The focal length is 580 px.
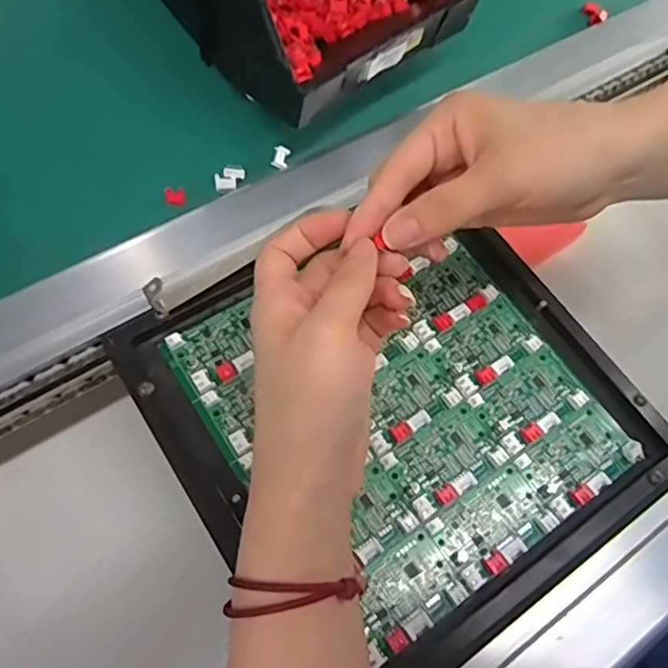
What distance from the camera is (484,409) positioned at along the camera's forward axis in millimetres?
307

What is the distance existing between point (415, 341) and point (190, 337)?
0.122 meters

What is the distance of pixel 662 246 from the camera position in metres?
0.469

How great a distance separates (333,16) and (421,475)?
27.2 cm

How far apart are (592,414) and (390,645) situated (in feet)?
0.526

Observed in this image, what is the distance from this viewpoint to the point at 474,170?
229 millimetres

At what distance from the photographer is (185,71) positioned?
385 mm

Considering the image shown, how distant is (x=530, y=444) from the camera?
0.295 meters

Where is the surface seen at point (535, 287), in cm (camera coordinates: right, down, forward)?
(11.8, -2.7, 33.2)

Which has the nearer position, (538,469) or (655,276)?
(538,469)

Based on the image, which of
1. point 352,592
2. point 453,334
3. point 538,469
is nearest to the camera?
point 352,592

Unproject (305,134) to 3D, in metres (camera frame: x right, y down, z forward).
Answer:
(-0.017, -0.126, 0.375)

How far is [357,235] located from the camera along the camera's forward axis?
24.4 centimetres

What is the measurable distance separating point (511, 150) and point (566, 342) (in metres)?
0.138

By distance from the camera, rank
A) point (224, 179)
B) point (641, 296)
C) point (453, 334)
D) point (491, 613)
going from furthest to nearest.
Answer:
point (641, 296) > point (224, 179) > point (453, 334) > point (491, 613)

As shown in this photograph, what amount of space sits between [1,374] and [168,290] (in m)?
0.094

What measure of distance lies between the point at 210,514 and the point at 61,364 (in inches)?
4.52

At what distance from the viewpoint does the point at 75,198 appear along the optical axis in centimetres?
38.9

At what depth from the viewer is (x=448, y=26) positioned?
1.191 feet

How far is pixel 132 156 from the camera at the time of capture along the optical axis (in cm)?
38.9

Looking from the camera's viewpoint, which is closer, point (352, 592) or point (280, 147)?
point (352, 592)

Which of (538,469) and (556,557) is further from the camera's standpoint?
(538,469)

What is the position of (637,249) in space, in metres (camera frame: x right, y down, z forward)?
(0.252, -0.069, 0.470)
